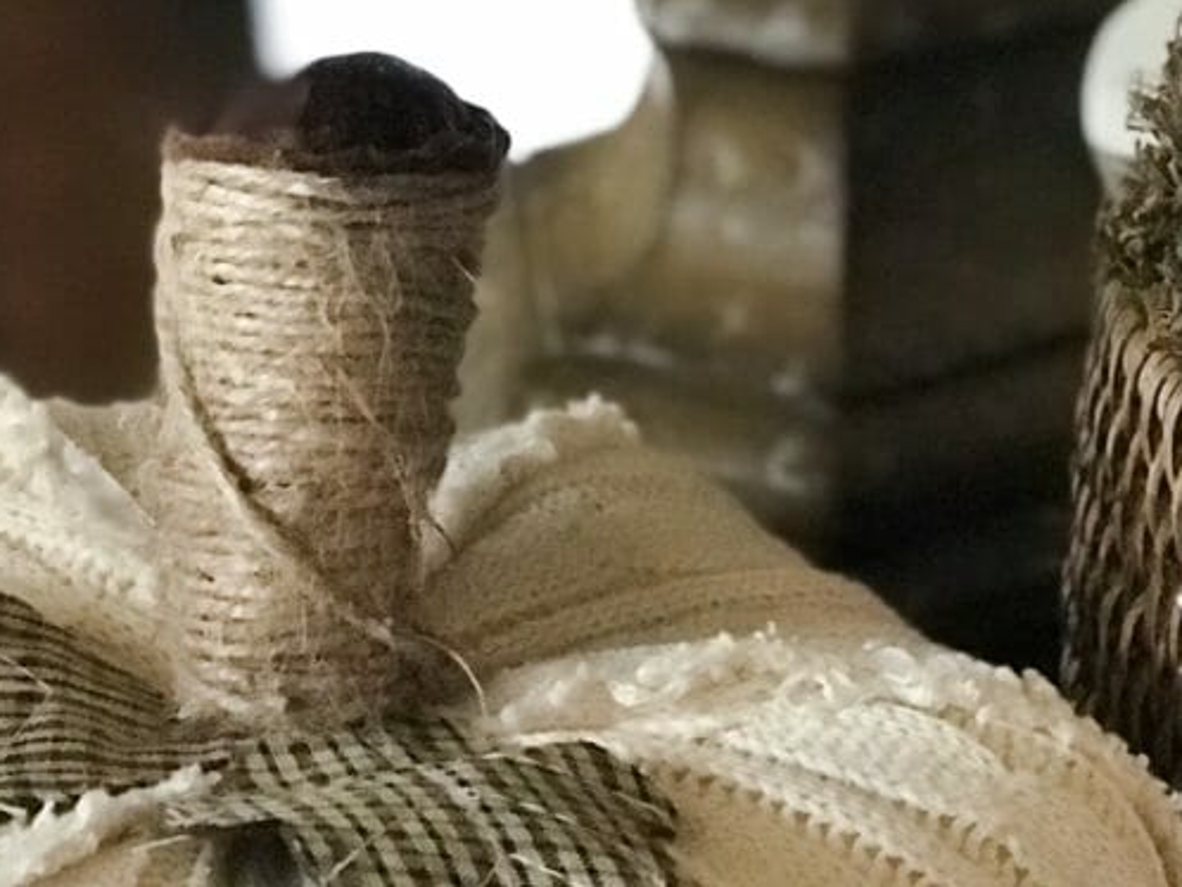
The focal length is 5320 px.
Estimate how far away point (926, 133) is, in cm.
83.2
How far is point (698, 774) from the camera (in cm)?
65.6
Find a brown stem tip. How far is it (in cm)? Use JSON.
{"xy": [359, 122], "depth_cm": 65.0}
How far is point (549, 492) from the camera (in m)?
0.728
